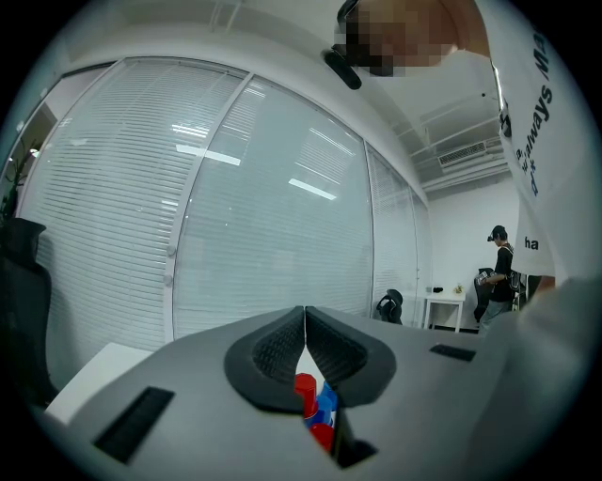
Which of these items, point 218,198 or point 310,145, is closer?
point 218,198

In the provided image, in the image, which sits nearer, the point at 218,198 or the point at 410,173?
the point at 218,198

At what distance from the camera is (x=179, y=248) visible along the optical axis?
0.39m

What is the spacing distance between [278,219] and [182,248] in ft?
1.27

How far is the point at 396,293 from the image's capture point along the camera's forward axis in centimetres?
84.5

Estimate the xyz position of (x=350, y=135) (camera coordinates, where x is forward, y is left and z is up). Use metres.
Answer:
(1.004, -0.407, 0.857)

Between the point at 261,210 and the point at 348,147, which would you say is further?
the point at 348,147

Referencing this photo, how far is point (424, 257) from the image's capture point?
1715mm

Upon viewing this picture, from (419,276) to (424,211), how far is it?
4.083 feet

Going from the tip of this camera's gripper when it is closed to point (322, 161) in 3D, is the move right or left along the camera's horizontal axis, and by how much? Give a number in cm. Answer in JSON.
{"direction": "right", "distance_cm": 11.5}

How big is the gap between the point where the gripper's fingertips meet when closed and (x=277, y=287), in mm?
495

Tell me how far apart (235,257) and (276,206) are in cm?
27.5

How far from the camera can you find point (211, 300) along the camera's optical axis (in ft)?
1.42

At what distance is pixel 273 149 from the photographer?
0.63 metres

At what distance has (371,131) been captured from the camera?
123.1 centimetres

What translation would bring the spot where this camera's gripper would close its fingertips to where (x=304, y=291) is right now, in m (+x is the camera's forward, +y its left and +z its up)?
(0.517, -0.004, -0.194)

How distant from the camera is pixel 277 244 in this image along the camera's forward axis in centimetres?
59.4

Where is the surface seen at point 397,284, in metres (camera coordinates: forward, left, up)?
(1.104, -0.861, -0.418)

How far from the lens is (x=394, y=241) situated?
113.5cm

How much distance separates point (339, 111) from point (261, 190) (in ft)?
3.55

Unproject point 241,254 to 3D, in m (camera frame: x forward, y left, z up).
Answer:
(0.514, 0.230, -0.062)

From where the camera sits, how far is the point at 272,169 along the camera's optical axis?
2.031 feet

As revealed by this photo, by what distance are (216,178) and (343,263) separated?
2.429 ft

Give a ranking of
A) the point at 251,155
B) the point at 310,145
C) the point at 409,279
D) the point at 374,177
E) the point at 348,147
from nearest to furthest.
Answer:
1. the point at 251,155
2. the point at 310,145
3. the point at 348,147
4. the point at 374,177
5. the point at 409,279

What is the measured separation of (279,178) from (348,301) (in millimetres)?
758

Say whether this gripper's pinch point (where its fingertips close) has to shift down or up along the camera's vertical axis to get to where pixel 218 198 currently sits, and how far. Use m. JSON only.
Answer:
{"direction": "up", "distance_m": 0.204}

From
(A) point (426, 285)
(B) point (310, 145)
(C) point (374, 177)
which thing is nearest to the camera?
(B) point (310, 145)
